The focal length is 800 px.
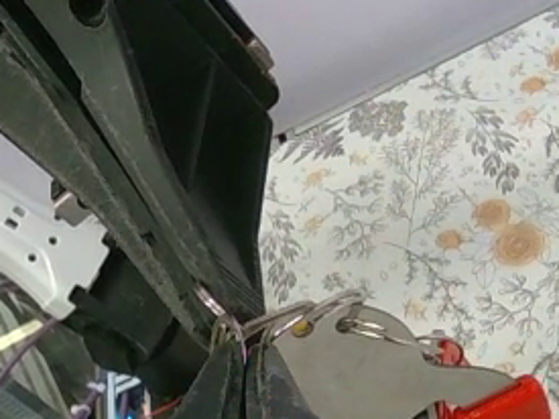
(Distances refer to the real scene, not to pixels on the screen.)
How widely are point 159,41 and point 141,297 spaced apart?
0.375 metres

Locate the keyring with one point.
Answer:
(316,314)

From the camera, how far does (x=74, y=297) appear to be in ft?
1.754

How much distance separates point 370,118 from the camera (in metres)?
0.775

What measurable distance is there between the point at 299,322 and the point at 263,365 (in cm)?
3.2

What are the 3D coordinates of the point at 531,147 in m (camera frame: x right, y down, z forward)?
(0.205, -0.050, 0.660)

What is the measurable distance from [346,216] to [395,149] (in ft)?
0.267

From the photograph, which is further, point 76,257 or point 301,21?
point 301,21

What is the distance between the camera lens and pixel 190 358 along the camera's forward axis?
0.616 m

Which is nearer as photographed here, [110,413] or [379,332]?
[379,332]

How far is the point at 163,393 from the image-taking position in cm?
63.3

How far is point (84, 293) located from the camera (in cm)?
53.7

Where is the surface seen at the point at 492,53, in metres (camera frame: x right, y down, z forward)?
(0.198, -0.144, 0.756)

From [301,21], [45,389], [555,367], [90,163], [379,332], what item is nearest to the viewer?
[379,332]

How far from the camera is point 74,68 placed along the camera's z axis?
179 mm

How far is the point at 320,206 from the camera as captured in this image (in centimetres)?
72.5

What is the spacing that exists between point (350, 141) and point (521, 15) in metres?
0.211

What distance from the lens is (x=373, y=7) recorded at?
0.807 m
